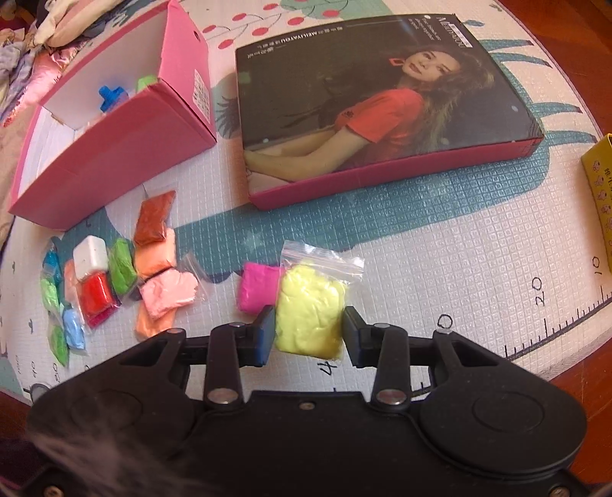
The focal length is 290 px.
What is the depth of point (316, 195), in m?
0.237
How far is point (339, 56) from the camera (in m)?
0.236
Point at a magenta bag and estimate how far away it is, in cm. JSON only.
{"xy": [258, 287], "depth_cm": 22.3}
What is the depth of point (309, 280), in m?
0.142
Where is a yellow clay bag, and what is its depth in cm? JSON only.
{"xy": [310, 306], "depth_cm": 13.8}
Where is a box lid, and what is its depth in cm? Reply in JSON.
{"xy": [383, 103], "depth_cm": 21.7}
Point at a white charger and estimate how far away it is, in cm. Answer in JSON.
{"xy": [90, 254], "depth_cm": 24.8}
